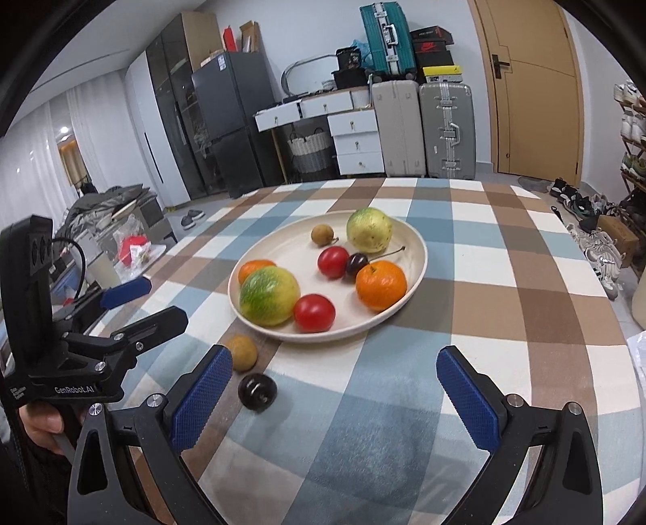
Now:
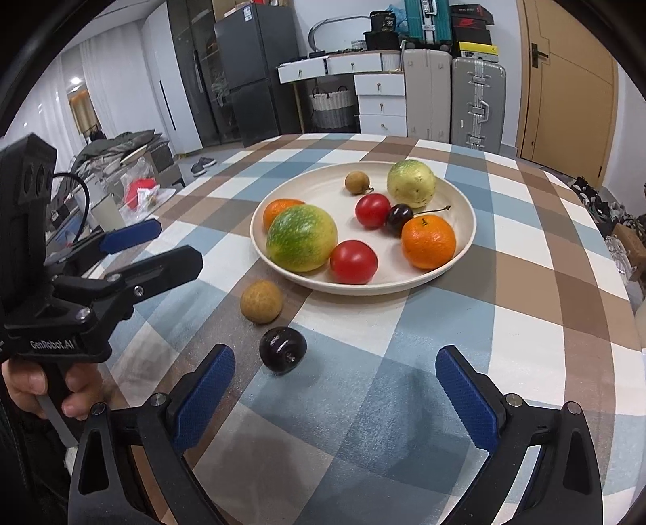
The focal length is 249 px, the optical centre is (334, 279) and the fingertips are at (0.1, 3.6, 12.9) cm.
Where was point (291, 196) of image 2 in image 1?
[261, 256]
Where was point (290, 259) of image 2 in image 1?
[259, 316]
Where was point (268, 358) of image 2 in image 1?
[245, 398]
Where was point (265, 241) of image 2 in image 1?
[238, 301]
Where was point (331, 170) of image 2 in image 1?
[299, 225]
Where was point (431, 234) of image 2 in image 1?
[380, 280]
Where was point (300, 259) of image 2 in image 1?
[267, 315]
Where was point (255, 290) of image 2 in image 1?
[232, 343]
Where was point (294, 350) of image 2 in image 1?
[267, 391]
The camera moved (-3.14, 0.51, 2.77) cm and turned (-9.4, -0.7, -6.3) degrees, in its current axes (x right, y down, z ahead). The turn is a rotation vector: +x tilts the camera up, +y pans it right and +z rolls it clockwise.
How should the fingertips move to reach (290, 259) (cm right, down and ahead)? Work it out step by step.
Match in image 1: (259, 316)
Lens distortion: too large to triangulate
Depth by eye ≈ 18.4 cm
Right of the camera = (x − centre x) × depth / focal length = (290 − 334) × 18.4 / 249 = -3.3 cm
Down from the camera = (y − centre y) × depth / focal length = (259 − 279) × 18.4 / 249 = -1.5 cm
Offset = (right, down, depth) − fingertips = (-3.3, -1.5, 18.4) − (0.1, 3.6, 12.9) = (-3.4, -5.1, 5.5) cm
Is that point where the fingertips would close? no
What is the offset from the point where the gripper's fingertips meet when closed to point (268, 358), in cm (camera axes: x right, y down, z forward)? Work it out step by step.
Match in image 1: (245, 398)
Lens distortion: too large to triangulate
Depth by eye ≈ 14.7 cm
Right of the camera ≈ -4.2 cm
Down from the camera ≈ 5.0 cm
Offset = (right, down, depth) − fingertips = (-4.2, 5.0, 14.7) − (0.1, 3.6, 12.9) = (-4.3, 1.4, 1.8) cm
Is that point where the fingertips would close? maybe
